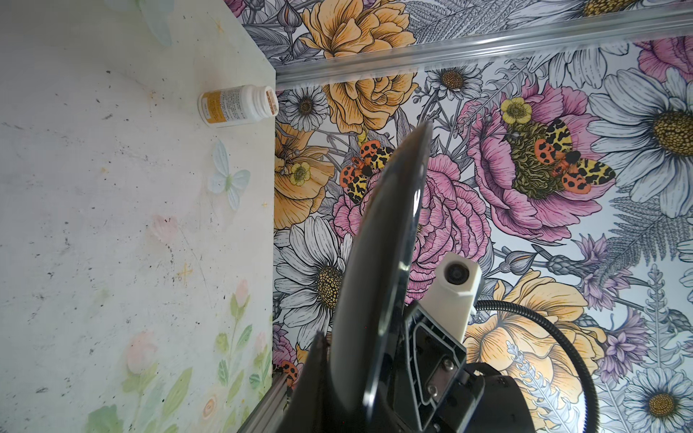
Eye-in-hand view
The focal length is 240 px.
Find the depth of the surface at (518,283). Measure in inches. Return JSON. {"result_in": 20.8}
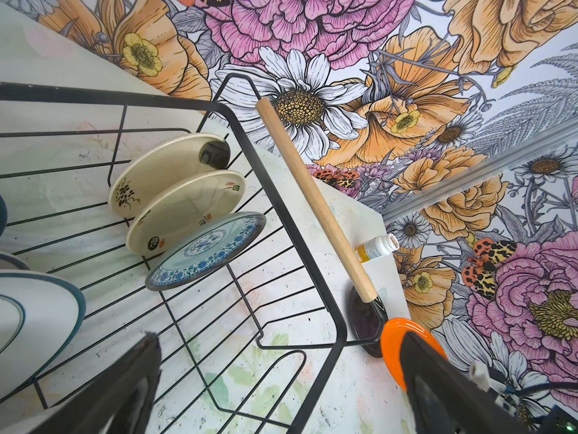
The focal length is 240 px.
Find the depth of the surface at (431,144). Measure in inches. Return JSON. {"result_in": 25.1}
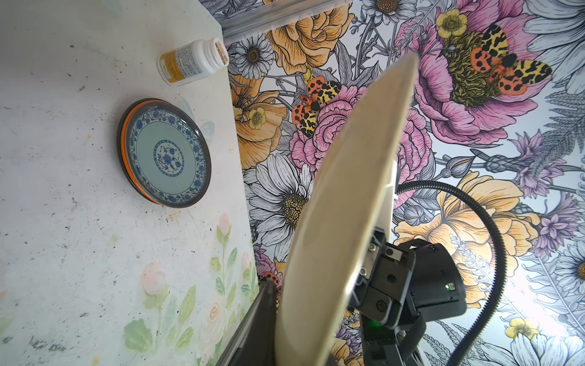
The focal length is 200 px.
Find the depth of the surface at (74,56). Measure in inches. Return JSON. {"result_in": 9.0}
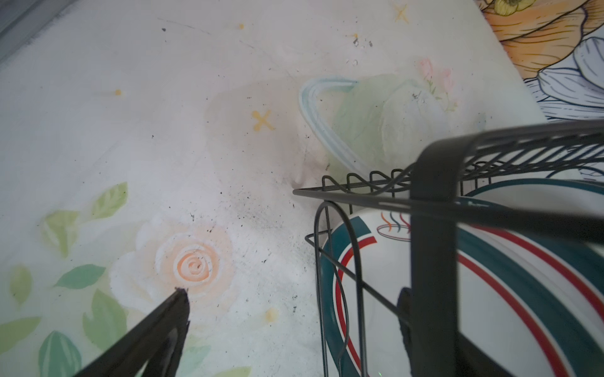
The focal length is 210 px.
Find the depth of the surface at (76,75). Measure in inches. Return JSON. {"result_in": 6.2}
